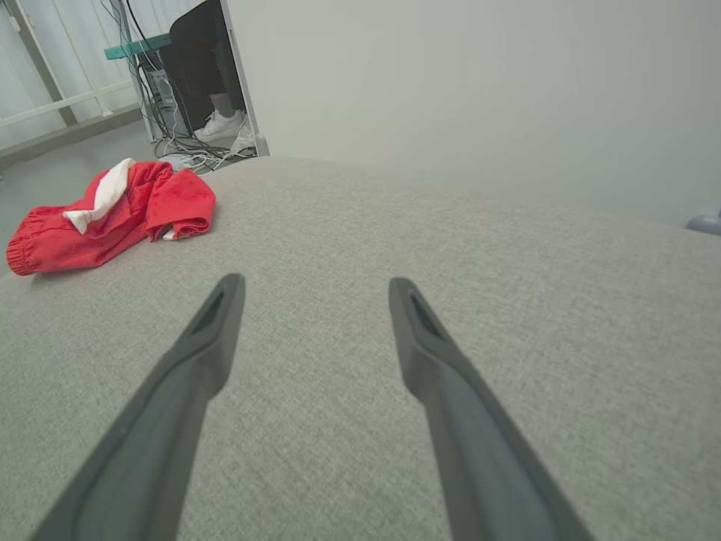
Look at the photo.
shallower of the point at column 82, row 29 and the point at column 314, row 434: the point at column 314, row 434
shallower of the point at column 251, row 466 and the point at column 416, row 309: the point at column 416, row 309
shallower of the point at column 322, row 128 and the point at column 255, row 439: the point at column 255, row 439
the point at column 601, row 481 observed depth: 14.8 cm
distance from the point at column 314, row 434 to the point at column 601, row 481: 11.7 cm
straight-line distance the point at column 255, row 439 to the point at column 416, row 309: 12.4 cm
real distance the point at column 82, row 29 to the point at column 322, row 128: 236.3 cm
